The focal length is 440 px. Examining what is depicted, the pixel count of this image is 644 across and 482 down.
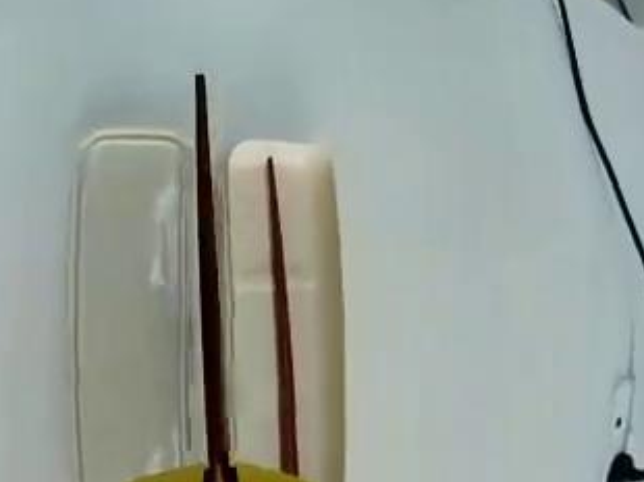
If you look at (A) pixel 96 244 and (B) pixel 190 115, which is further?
(B) pixel 190 115

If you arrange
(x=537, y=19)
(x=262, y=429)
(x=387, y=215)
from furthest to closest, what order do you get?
(x=537, y=19)
(x=387, y=215)
(x=262, y=429)

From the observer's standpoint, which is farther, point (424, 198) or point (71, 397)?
point (424, 198)

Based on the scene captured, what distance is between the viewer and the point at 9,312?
0.159 meters

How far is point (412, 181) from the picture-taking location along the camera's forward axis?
25.2 cm

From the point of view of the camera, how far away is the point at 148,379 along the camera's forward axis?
0.179 m

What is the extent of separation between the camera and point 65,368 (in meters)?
0.165

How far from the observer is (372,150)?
24.5cm

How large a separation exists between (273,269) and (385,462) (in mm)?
124

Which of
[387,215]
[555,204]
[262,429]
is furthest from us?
[555,204]

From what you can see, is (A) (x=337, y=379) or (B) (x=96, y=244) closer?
(B) (x=96, y=244)

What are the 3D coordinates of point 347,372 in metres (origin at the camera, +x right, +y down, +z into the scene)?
(0.015, 0.066, 0.218)

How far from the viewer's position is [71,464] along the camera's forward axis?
15.8cm

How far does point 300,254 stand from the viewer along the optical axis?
20.9 centimetres

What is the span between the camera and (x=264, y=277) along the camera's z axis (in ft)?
0.663

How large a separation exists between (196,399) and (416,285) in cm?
13.2

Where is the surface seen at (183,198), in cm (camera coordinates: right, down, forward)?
(-6.4, -2.1, 19.9)

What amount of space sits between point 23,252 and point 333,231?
14.7 centimetres

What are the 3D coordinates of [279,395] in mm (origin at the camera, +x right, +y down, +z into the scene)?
(-18, 72, 195)

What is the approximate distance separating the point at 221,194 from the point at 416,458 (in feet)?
0.592

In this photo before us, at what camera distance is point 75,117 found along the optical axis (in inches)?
7.30

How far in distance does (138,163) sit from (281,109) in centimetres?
8.1

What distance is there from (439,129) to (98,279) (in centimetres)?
21.6
